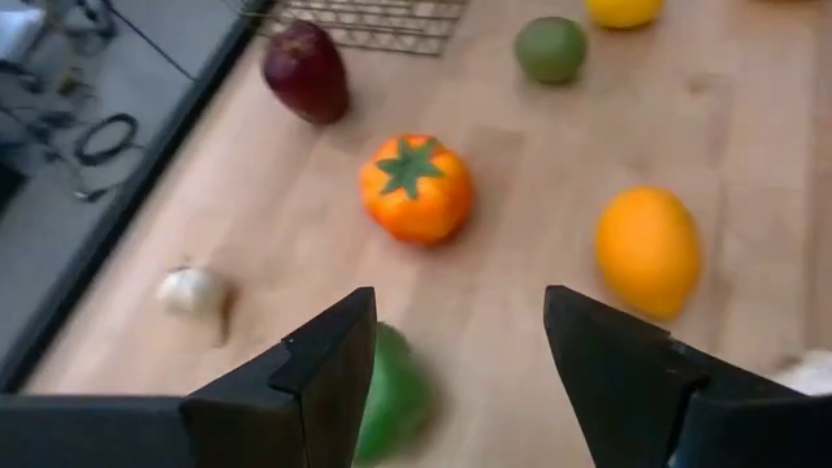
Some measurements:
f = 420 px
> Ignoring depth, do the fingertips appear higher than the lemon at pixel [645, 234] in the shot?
No.
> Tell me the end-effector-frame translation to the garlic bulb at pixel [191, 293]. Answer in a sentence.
The gripper should go 17.9 cm left, 8.9 cm down and 18.1 cm forward.
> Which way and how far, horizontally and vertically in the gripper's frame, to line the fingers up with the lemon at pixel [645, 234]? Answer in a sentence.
The sideways and vertical offset from the gripper's axis to the lemon at pixel [645, 234] is 11.6 cm right and 2.3 cm down.
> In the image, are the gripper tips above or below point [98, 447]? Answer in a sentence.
In the image, the gripper tips are above point [98, 447].
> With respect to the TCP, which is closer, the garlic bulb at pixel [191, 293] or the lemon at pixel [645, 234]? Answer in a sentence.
The lemon — that one's closer.
